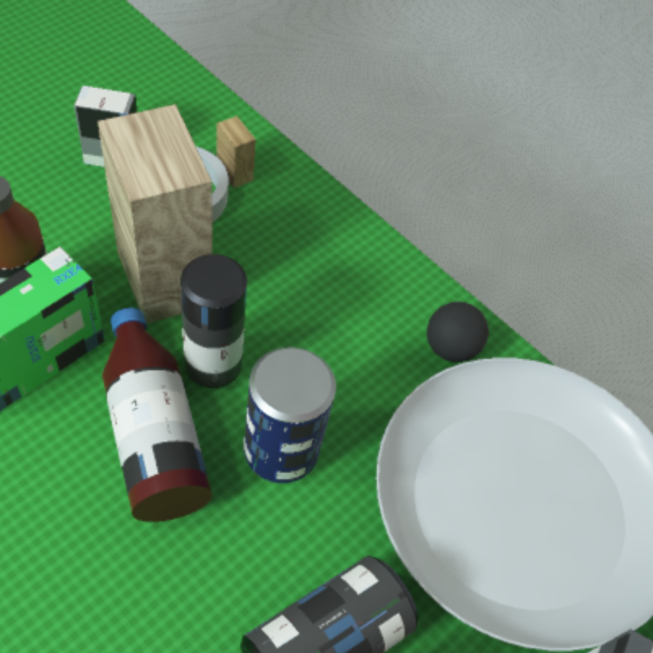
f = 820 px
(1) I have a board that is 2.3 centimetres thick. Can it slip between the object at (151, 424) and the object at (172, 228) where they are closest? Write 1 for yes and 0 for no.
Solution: 0
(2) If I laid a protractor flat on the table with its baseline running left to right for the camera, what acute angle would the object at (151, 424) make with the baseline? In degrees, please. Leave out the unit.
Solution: 72
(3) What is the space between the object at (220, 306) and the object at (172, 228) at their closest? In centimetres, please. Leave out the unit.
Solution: 3.8
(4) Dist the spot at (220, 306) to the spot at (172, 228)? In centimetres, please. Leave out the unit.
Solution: 9.1
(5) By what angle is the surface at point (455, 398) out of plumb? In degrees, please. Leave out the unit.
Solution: 59
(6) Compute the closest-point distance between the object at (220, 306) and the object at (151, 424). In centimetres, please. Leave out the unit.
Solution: 1.0
